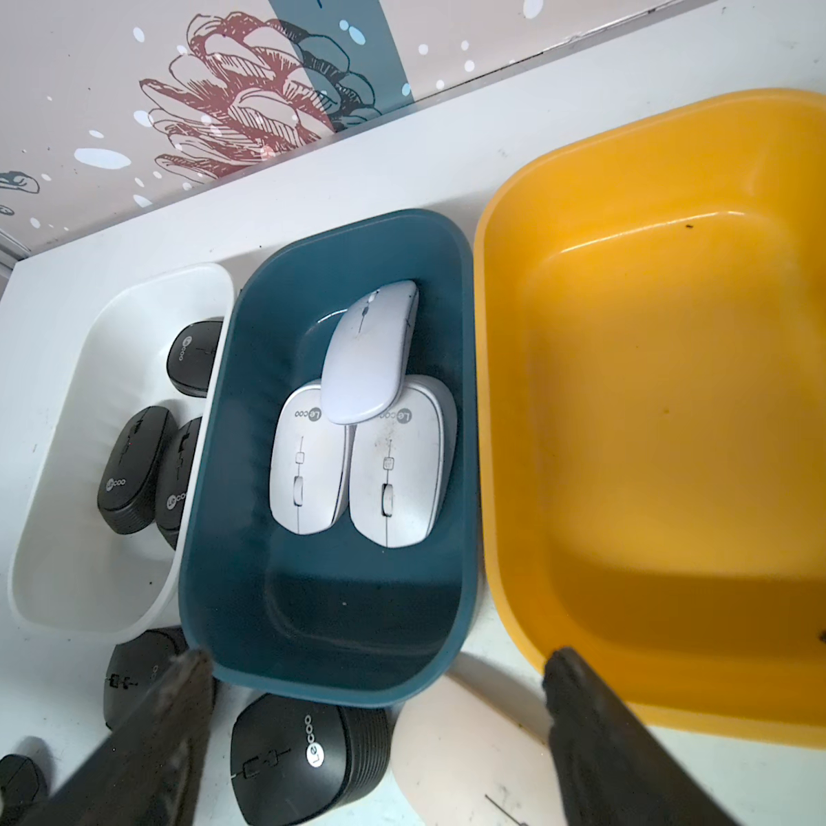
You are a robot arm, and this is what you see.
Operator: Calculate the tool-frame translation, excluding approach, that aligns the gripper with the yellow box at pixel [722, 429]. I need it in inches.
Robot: 6.6 right / 0.9 down
